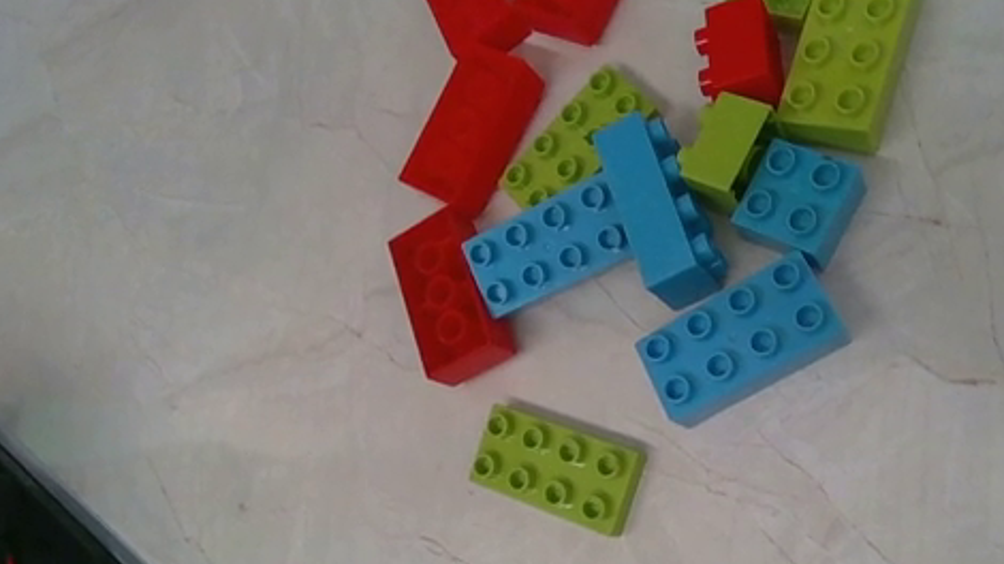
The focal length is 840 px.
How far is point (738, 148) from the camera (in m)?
0.274
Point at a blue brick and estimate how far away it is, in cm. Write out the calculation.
Position in the image: (774, 321)
Edge pixels: (654, 386), (826, 295)
Span in the image = sqrt((826 - 654)^2 + (386 - 295)^2) = 195 px
Actual span ≈ 6.3 cm
Depth = focal length * actual span / span in the image = 840 * 6.3 / 195 = 27.1 cm
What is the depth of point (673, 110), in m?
0.322
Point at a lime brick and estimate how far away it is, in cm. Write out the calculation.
Position in the image: (556, 468)
Edge pixels: (543, 509), (572, 426)
Span in the image = sqrt((572 - 543)^2 + (509 - 426)^2) = 88 px
Actual span ≈ 3.2 cm
Depth = focal length * actual span / span in the image = 840 * 3.2 / 88 = 30.5 cm
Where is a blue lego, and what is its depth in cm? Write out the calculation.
Position in the image: (802, 197)
Edge pixels: (752, 177), (847, 225)
Span in the image = sqrt((847 - 752)^2 + (225 - 177)^2) = 106 px
Actual span ≈ 3.5 cm
Depth = focal length * actual span / span in the image = 840 * 3.5 / 106 = 27.7 cm
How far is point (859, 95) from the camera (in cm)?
26.7
